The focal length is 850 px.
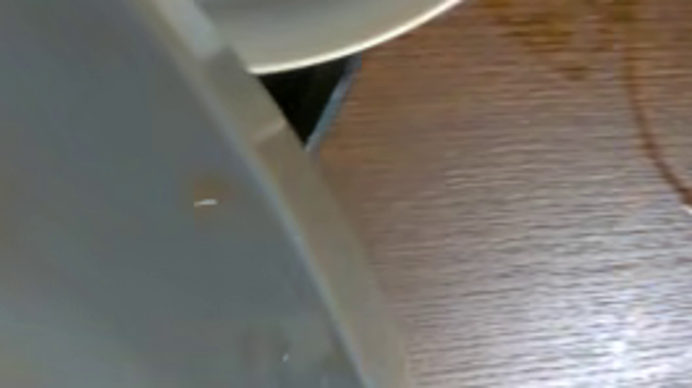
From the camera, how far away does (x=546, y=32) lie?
0.753 feet

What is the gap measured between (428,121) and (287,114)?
1.59 inches

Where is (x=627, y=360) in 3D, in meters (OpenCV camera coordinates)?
(0.089, 0.052, 0.258)

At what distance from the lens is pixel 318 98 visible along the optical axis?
21.0 cm

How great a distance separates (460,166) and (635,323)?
0.078 metres

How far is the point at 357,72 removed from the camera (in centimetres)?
22.1

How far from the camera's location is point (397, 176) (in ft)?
0.759

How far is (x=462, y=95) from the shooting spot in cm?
23.0

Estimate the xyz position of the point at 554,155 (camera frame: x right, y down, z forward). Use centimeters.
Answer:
(5.9, -1.1, 23.8)

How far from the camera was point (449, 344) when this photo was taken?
0.245 metres

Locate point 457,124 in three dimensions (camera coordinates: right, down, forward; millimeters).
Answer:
(30, -18, 231)

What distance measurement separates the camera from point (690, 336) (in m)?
0.260

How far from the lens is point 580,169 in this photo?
0.240 meters

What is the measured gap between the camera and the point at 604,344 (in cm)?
25.5
